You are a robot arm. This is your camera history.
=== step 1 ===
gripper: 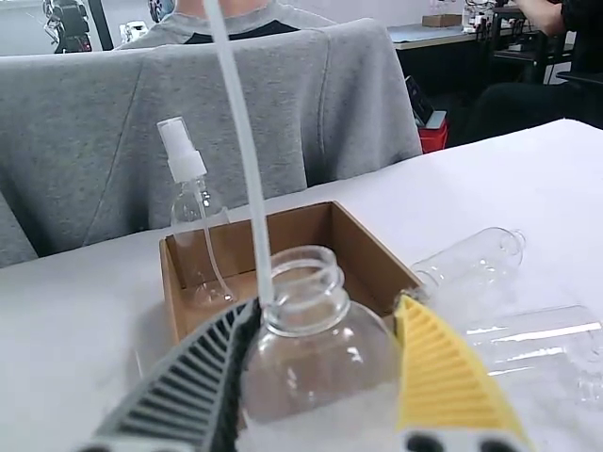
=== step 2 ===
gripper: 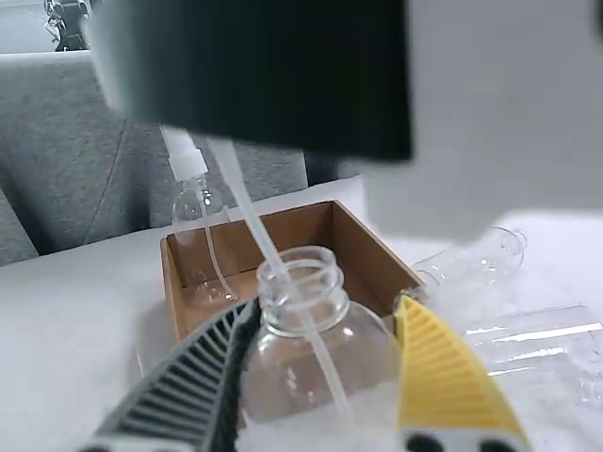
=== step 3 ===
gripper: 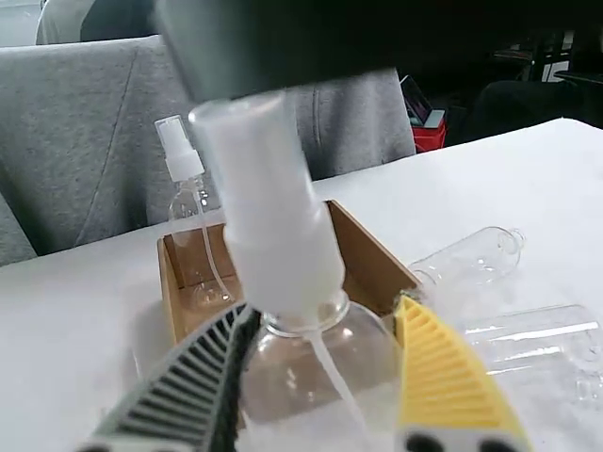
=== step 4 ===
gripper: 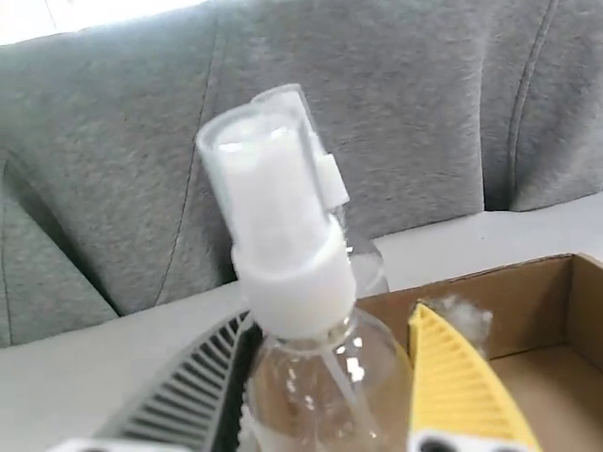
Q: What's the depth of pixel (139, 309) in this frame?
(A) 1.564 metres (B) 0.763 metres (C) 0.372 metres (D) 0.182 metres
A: (C)
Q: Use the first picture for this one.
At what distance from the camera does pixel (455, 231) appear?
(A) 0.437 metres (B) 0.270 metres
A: (A)
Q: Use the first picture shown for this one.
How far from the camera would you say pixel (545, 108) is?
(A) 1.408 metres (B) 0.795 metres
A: (A)
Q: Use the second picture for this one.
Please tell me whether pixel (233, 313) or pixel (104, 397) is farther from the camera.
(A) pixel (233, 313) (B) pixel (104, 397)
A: (B)
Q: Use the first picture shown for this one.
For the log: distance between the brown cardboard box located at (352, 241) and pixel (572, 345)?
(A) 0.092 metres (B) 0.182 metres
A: (B)
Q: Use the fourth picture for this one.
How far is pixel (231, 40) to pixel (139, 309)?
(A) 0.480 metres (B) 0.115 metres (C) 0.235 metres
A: (C)
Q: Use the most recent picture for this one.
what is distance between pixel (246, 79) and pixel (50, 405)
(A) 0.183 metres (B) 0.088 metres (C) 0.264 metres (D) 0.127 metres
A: (C)
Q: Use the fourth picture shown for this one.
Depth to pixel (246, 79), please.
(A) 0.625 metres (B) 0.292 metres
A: (B)
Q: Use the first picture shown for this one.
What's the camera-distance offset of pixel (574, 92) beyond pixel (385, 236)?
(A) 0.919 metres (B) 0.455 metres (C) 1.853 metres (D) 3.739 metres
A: (A)
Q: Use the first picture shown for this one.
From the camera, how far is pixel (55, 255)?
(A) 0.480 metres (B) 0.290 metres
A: (A)
